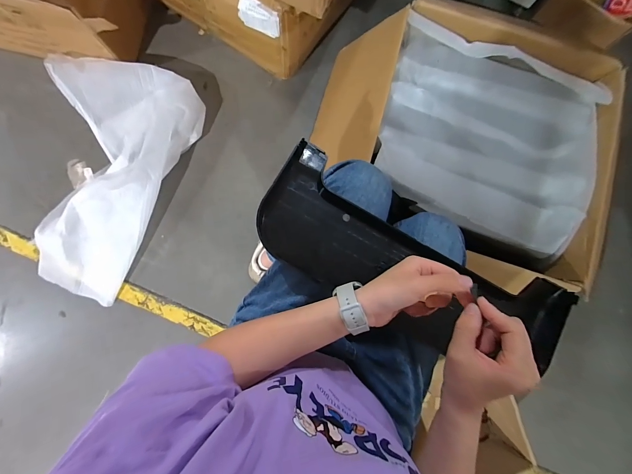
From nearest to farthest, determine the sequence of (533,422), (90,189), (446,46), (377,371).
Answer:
(377,371), (446,46), (90,189), (533,422)

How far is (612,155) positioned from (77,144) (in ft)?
4.80

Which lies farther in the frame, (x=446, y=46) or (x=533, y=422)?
(x=533, y=422)

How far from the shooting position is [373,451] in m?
0.26

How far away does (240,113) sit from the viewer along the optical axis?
0.93 metres

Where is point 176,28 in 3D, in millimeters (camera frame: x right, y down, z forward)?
(-469, -700, 965)

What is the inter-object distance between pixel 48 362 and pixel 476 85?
1.44m

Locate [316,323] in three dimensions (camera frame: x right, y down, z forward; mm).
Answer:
(1, 103, 341)

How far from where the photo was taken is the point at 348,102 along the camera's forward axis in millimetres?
738

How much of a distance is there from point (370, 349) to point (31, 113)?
1199mm

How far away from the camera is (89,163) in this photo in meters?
0.91

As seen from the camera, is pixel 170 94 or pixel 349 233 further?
pixel 170 94

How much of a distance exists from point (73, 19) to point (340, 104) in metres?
0.70

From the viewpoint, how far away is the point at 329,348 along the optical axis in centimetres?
42.5

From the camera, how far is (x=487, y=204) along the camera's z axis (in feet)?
2.21

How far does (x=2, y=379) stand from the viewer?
0.83m

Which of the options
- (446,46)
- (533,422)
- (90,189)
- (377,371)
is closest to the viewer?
(377,371)

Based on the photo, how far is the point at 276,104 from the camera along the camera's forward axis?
3.077ft

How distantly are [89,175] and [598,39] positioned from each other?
1.65 meters

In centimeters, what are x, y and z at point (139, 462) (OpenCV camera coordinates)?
(-10.4, 13.3, 16.9)

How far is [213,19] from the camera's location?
32.62 inches

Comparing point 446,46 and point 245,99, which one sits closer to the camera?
point 446,46

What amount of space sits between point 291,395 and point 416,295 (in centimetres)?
15.8
